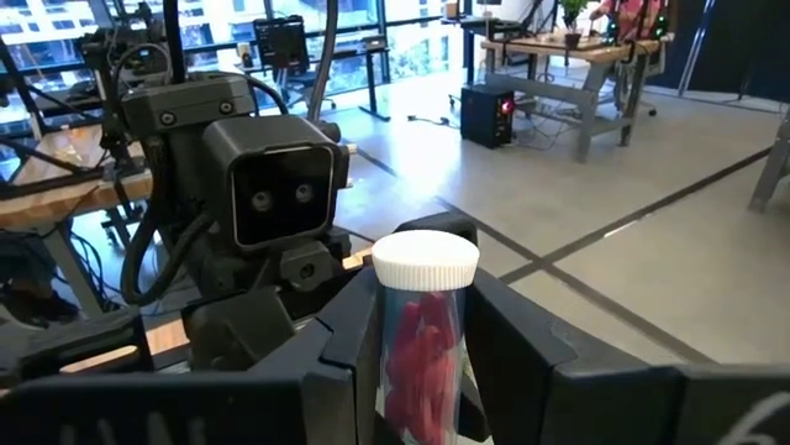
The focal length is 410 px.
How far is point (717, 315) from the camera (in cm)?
173.6
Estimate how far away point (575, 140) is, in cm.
354.2
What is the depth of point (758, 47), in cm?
378.2
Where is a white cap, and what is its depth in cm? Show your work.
Pixel: (424, 258)
Edge pixels: (373, 260), (478, 260)
Apparent size = 478 - 373 = 105 px
Real size: about 2.4 cm
Depth = focal length * real size / apparent size = 410 * 2.4 / 105 = 9.4 cm
